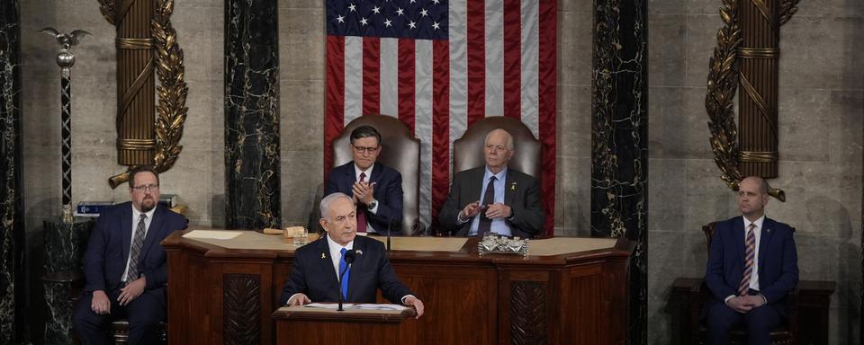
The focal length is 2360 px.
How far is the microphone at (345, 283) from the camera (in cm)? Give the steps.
Opposite edges: (347, 249), (340, 310)
Actual size across the line of sight ≈ 30.7 cm
Apparent size = √((347 − 340)² + (310 − 249)²) = 61 px
Distance from the camera = focal length × actual size / apparent size = 2360 × 30.7 / 61 = 1187.7 cm
